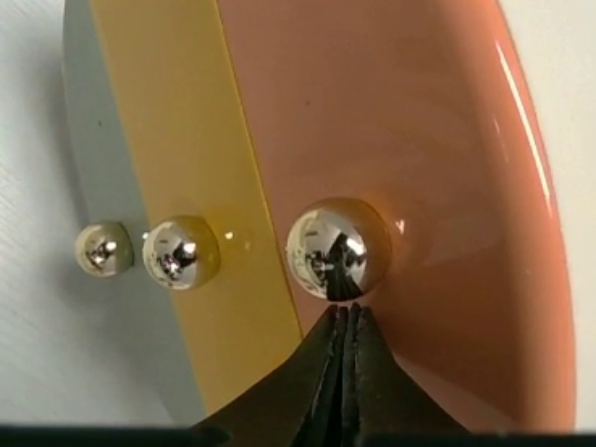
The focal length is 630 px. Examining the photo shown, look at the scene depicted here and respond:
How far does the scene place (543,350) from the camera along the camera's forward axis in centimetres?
11.3

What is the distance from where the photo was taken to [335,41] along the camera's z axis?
13.3 cm

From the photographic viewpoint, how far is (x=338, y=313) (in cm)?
13.8

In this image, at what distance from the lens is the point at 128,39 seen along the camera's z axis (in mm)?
207

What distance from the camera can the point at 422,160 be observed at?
0.12 metres

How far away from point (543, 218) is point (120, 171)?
17.9 centimetres

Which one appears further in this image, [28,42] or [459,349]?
[28,42]

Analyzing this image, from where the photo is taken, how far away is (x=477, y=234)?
0.12 metres

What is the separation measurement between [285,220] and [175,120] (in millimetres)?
55

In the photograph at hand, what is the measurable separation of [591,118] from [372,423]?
7.7 centimetres

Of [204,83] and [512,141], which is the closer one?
[512,141]

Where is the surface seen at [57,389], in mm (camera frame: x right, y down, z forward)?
(-111, 78, 305)

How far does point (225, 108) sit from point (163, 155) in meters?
0.04

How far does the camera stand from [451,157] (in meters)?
0.12

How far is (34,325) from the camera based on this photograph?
30.2cm

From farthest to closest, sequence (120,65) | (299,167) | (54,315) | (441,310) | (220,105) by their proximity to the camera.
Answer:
(54,315) > (120,65) > (220,105) > (299,167) > (441,310)

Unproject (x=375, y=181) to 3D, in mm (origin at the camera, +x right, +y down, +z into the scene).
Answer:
(17, -9, 134)

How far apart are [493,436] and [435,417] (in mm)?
51

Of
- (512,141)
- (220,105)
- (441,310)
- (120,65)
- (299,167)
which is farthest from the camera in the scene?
(120,65)

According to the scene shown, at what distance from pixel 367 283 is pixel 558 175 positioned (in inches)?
1.81

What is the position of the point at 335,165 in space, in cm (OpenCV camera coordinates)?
(0.9, -1.3, 14.3)

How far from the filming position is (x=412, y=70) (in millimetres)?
118

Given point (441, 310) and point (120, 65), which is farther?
point (120, 65)
